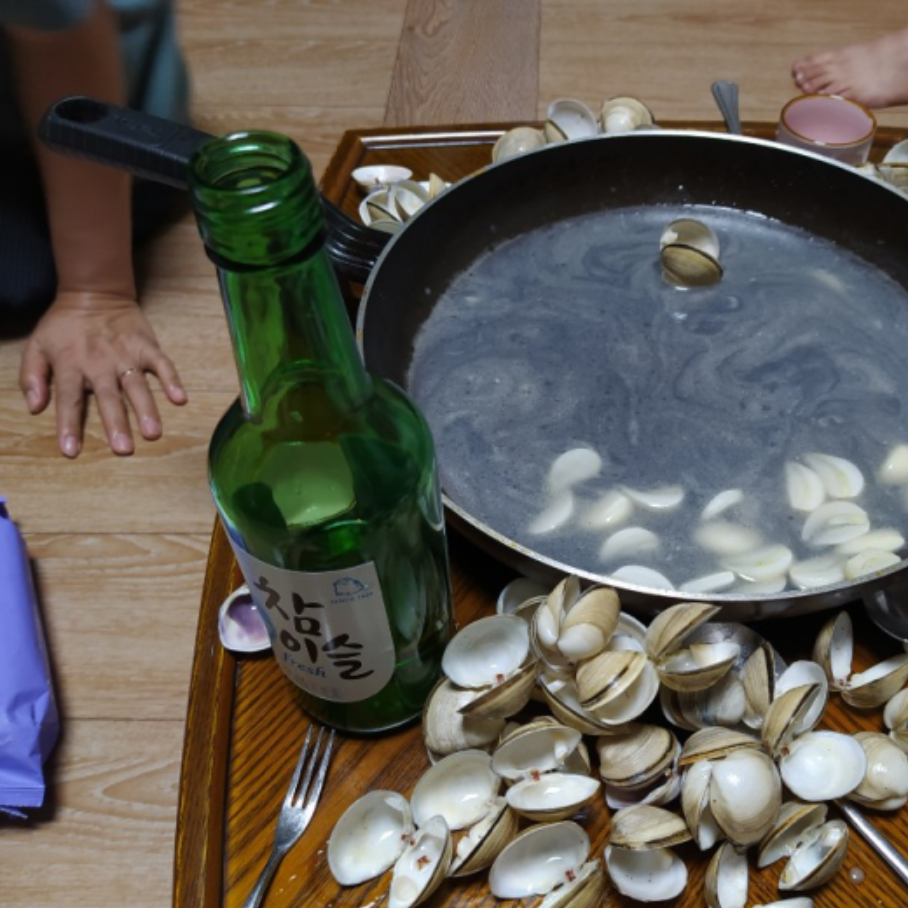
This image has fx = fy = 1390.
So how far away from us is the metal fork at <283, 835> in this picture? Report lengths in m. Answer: around 0.479 m
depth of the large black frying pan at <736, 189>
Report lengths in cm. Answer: around 69.8 cm
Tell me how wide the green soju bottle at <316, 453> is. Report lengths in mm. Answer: around 72 mm
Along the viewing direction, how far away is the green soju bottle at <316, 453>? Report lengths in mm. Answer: around 457 mm
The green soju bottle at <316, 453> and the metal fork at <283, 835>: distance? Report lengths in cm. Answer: around 13.4 cm
